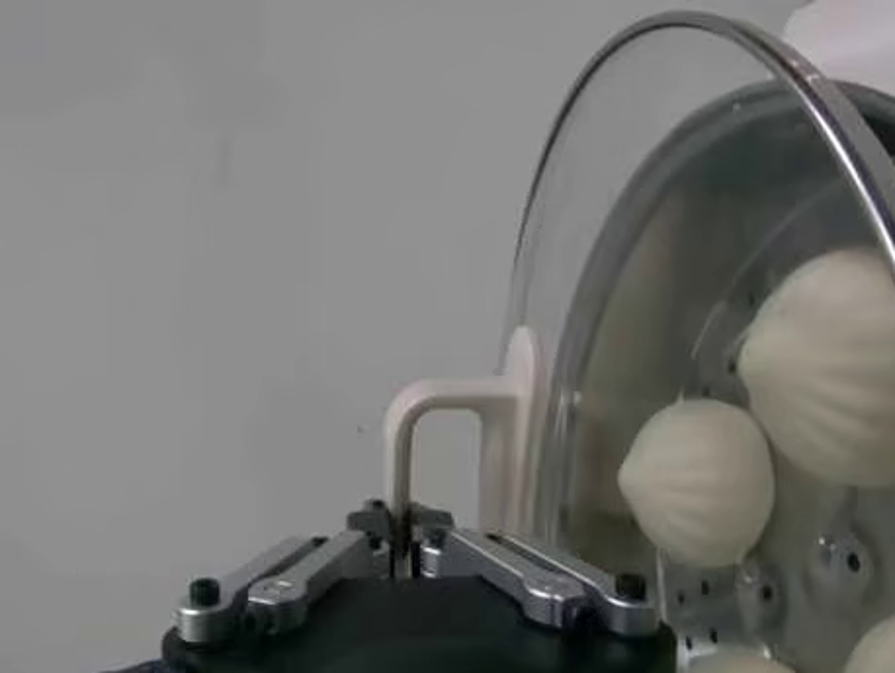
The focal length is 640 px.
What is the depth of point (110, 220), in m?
0.538
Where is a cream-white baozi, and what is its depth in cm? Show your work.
Position in the image: (694, 474)
Edges: (664, 553), (737, 407)
Span in pixels = sqrt((737 - 664)^2 + (553 - 407)^2) = 163 px
Physical span: about 7.4 cm
Depth = focal length * physical span / span in pixels = 640 * 7.4 / 163 = 29.1 cm
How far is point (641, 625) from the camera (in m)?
0.153
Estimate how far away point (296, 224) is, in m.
0.532
